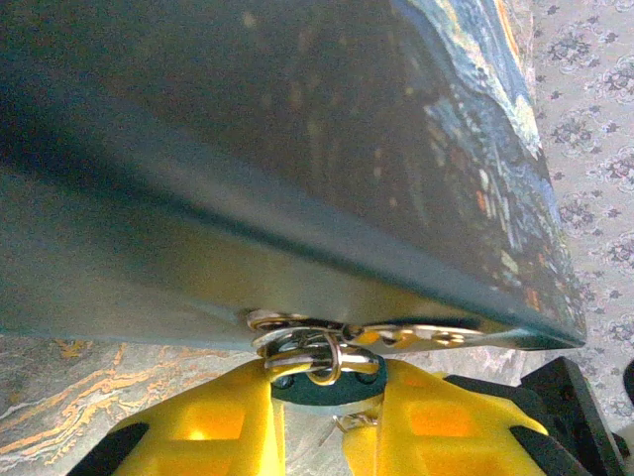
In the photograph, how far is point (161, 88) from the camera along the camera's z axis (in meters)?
0.032

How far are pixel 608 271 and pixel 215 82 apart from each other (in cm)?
62.4

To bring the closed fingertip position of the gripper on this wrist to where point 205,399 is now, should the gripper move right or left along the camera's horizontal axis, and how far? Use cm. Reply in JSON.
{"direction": "left", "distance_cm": 2.2}

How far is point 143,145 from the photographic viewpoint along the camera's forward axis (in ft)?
0.106

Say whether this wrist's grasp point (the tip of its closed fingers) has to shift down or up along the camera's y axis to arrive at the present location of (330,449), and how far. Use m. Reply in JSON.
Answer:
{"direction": "down", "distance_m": 0.070}

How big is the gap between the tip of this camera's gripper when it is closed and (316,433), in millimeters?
106

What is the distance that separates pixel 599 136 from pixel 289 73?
1.980ft

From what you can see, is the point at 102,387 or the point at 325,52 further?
the point at 102,387

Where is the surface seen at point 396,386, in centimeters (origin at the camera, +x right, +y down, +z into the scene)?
(1.6, 2.9, 7.7)

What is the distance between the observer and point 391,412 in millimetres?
69

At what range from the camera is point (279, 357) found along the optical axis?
0.078 metres

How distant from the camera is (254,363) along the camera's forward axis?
0.089 metres

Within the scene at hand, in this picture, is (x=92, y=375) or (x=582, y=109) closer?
(x=92, y=375)

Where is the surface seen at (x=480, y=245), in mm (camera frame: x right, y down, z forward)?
(29, 1, 67)

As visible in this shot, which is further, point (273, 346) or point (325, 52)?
point (273, 346)

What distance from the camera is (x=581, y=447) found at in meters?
0.114

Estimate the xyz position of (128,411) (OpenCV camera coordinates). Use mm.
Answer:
(-56, 52, 116)

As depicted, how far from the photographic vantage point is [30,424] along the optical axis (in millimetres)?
97

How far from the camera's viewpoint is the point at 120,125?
3.1 cm

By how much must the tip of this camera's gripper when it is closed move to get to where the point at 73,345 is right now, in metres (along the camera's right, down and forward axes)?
(-0.068, -0.005, 0.012)

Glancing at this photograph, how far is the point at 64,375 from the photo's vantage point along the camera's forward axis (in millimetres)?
103

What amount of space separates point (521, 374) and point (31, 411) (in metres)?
0.503

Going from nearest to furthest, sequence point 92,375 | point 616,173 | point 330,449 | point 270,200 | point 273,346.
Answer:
point 270,200 → point 273,346 → point 92,375 → point 330,449 → point 616,173

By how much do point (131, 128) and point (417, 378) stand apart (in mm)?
72

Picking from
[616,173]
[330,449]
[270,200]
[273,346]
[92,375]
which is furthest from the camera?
[616,173]
